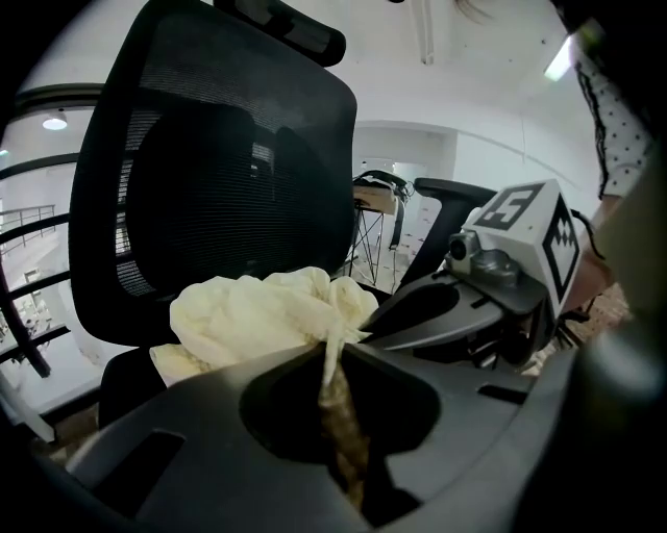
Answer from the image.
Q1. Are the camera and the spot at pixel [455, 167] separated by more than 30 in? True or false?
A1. true

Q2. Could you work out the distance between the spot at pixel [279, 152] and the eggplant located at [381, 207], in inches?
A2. This photo doesn't show any eggplant.

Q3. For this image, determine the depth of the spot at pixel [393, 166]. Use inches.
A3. 140.2 in

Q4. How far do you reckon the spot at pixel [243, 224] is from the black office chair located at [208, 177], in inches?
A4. 2.9 in

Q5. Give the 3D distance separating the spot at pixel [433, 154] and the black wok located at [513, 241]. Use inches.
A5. I don't see a black wok.

